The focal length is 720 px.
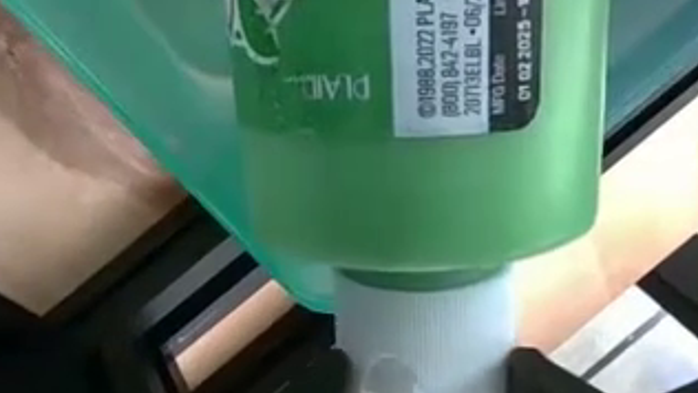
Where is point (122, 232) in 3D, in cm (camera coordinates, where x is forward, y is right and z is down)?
(17.0, -5.3, 0.9)

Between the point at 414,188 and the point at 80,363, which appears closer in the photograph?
the point at 414,188

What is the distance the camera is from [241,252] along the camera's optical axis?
172 mm

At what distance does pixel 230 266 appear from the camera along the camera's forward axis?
0.560 feet

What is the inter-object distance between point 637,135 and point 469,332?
0.482 feet

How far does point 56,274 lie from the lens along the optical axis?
0.550 ft

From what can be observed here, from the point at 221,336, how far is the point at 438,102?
0.13 metres

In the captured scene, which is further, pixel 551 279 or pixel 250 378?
pixel 551 279

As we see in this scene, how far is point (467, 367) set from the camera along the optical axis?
97 millimetres

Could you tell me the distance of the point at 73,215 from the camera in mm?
162

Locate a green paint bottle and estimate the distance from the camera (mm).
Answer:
(411, 71), 79 mm

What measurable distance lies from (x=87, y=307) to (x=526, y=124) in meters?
0.12

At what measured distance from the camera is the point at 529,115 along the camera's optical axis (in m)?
0.08

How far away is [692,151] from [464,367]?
0.694 feet

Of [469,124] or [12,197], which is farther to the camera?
[12,197]

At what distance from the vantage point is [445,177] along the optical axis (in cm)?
8.2

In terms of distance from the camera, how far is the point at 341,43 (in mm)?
79

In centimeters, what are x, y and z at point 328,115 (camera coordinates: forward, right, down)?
(8.2, -0.2, -0.9)
